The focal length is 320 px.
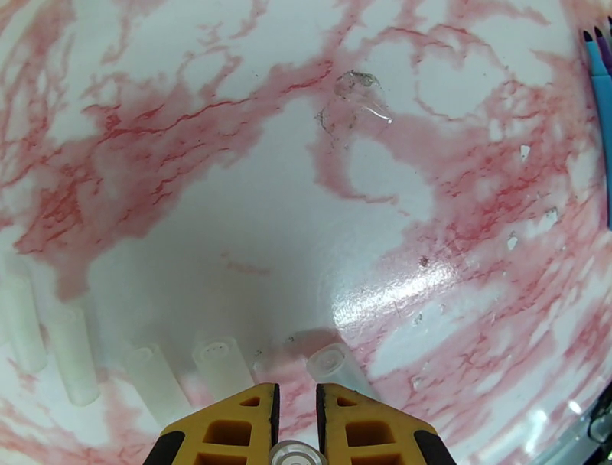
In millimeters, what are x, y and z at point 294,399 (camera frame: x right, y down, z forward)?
(-2, 61, 112)

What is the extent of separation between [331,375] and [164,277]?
0.06m

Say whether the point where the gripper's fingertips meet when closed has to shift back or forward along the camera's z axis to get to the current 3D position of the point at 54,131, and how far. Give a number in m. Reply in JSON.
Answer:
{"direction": "back", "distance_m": 0.017}

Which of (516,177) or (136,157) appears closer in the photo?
(136,157)

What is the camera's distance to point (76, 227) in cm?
8.3

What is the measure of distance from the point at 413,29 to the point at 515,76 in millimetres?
49

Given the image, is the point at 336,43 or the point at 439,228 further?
the point at 439,228

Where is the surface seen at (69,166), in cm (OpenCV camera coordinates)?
(-7.0, -2.1, 7.8)

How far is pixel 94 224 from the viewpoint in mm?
84

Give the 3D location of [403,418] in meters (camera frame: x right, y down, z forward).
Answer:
(0.025, 0.044, 0.065)

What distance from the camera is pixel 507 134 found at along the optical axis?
9.7 cm

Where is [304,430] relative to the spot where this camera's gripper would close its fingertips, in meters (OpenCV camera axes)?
(-0.001, 0.032, 0.027)

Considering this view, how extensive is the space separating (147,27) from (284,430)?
0.500 ft

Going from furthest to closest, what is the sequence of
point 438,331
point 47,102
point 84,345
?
point 438,331 > point 84,345 > point 47,102

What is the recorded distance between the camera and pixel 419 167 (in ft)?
0.31

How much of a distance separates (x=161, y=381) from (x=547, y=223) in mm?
171

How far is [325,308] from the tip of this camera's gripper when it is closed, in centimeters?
2.9

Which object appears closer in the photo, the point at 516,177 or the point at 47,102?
the point at 47,102

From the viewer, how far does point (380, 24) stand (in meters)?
0.08

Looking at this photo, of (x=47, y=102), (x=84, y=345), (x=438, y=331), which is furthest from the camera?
(x=438, y=331)

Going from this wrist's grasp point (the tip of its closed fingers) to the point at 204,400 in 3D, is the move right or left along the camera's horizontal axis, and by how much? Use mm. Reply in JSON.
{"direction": "left", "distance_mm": 38}

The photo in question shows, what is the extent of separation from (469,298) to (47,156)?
0.521ft

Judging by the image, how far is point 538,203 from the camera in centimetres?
10.8

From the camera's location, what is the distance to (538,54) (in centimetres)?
9.0

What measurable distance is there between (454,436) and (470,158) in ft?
0.49

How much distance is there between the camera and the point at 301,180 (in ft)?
0.30

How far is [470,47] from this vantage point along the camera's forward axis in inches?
3.41
